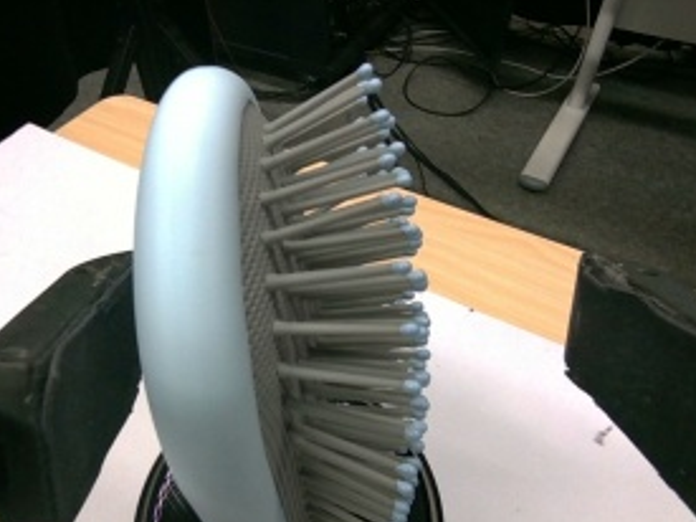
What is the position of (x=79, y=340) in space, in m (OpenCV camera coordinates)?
(-0.034, 0.010, 0.068)

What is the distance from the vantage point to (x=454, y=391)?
11.57 inches

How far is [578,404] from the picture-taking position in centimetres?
29.0

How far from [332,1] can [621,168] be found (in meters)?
0.864

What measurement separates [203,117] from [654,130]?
1.687 meters

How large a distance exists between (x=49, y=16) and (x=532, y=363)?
4.496 ft

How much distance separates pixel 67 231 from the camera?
1.205 ft

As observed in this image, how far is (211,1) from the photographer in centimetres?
153.3

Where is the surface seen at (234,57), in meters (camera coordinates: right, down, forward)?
(-0.354, -0.631, 1.663)

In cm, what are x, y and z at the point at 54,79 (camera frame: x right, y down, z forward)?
(-73.1, -45.1, 130.1)

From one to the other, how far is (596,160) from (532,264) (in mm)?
1184

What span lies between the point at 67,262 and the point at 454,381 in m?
0.256

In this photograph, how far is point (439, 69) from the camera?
5.626 feet

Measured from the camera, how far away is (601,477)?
265 mm

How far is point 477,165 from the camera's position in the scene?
141.2cm

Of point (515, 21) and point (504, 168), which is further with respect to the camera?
point (515, 21)

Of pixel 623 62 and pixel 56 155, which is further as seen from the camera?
pixel 623 62

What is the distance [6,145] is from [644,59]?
1.839 meters

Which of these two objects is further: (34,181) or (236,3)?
(236,3)

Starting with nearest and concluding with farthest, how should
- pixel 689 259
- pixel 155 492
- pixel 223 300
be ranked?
pixel 223 300 < pixel 155 492 < pixel 689 259

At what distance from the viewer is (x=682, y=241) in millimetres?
1245

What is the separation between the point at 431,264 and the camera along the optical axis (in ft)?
1.238

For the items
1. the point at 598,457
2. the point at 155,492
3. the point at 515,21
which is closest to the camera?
the point at 155,492
